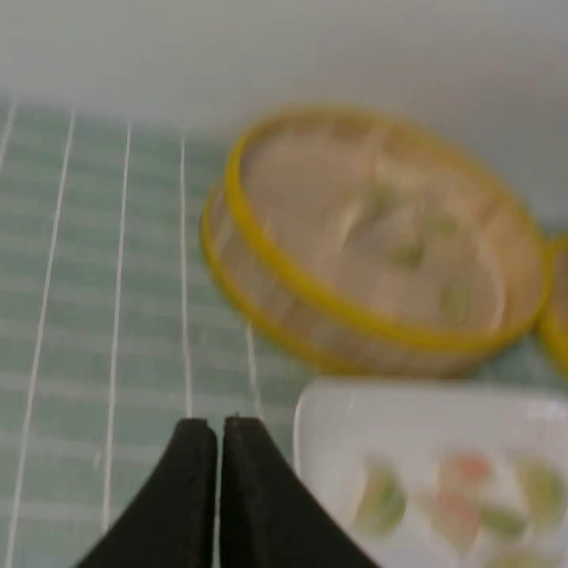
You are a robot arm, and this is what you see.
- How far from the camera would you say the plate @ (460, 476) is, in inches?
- 18.8 in
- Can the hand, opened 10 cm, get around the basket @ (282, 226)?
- Nope
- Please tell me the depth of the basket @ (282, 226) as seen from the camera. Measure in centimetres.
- 56.6 cm
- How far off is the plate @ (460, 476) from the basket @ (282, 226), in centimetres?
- 22.5 cm
